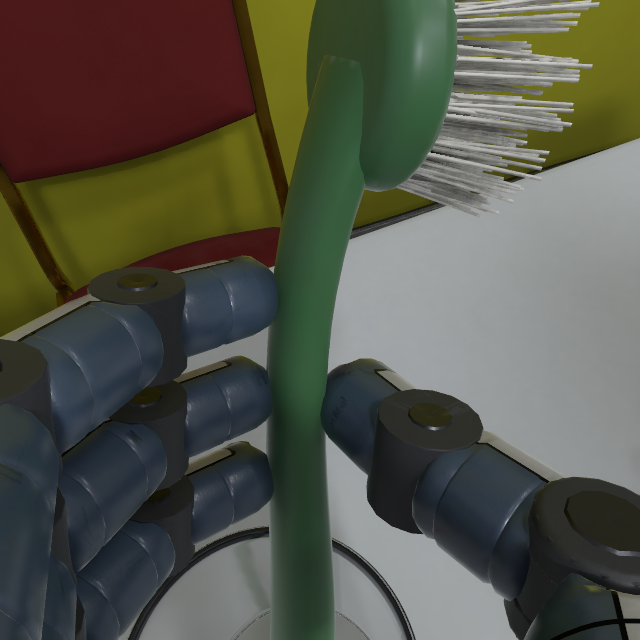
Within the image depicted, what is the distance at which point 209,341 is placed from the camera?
109 millimetres

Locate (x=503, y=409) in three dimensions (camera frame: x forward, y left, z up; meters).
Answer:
(0.292, -0.088, -0.043)

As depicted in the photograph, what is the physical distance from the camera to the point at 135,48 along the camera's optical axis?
70.4 centimetres

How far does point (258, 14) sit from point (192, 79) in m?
0.216

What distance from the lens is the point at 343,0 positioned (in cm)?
10.0

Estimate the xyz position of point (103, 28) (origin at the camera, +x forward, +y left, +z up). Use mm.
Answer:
(681, 243, 327)

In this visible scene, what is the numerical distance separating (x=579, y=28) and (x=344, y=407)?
1.214 metres

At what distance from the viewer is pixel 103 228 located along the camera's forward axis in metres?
1.088

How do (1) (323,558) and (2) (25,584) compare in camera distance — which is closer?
(2) (25,584)

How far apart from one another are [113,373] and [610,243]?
0.328m

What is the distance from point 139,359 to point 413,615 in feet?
0.653

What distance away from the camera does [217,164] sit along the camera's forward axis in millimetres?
1064

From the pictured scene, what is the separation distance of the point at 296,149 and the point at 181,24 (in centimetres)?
41.1

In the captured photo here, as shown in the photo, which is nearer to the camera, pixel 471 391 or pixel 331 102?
pixel 331 102

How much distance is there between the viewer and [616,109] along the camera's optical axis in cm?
130.0

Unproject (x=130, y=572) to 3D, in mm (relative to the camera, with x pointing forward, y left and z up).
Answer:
(108, 34, -45)

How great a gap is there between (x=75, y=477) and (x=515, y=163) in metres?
0.087

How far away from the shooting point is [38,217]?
1.025 metres

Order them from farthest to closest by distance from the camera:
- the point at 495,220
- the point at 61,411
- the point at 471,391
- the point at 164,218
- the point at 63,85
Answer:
the point at 164,218 → the point at 63,85 → the point at 495,220 → the point at 471,391 → the point at 61,411

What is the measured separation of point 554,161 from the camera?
136.4 centimetres

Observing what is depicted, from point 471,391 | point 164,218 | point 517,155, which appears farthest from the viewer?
point 164,218

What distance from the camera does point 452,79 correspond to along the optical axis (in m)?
0.090
